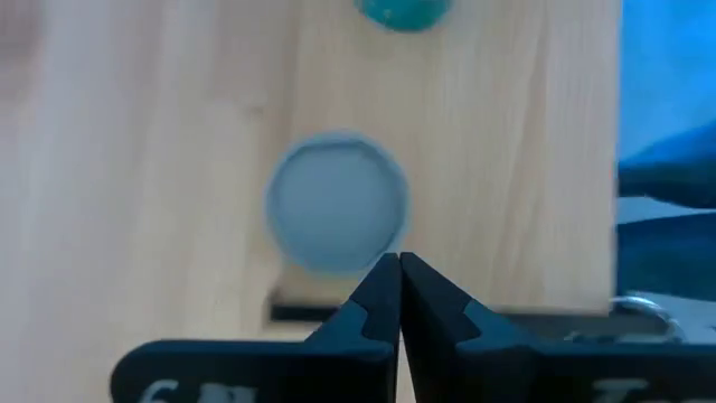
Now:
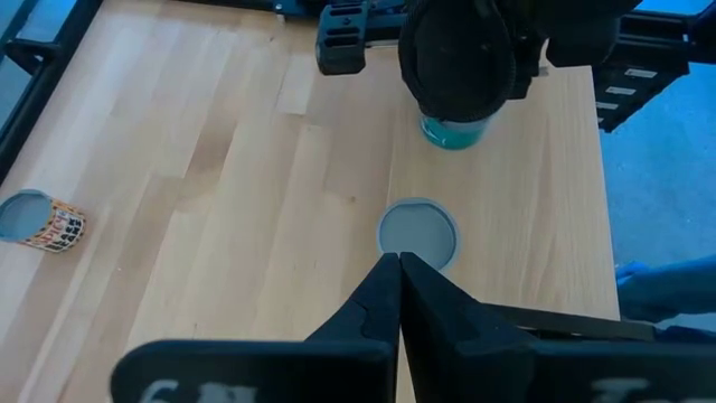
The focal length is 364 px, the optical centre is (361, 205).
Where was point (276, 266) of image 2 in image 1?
[150, 210]
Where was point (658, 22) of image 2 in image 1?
out of view
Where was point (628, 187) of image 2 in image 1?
hidden
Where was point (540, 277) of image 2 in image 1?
[520, 244]
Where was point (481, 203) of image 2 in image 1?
[443, 132]
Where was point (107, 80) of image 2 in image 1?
out of view
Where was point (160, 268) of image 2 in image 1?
out of view
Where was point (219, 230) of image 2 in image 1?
[52, 158]
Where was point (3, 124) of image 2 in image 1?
out of view
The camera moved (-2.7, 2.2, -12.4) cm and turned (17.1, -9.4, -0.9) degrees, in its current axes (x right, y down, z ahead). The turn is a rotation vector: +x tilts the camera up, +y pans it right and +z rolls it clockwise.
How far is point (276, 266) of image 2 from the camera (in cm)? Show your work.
Same point in image 1: (150, 210)
Lens distortion: small
With the camera's turn undone = (150, 210) rotated by (-17.1, 9.4, 0.9) degrees = (215, 315)
Parallax in x = 215 - 276 = -61 px
Pixels from centre = 215 - 361 = -146 px
Depth = (focal length · move right - pixels from centre · move ahead) / parallax = (364 · (-2.7) - (-146) · (-12.4)) / (-61) = (-982.8 - 1810.4) / (-61) = -2793.2 / (-61) = 45.8 cm
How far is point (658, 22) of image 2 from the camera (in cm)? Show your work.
Same point in image 1: out of view, so can't triangulate
Depth ≈ 54.3 cm
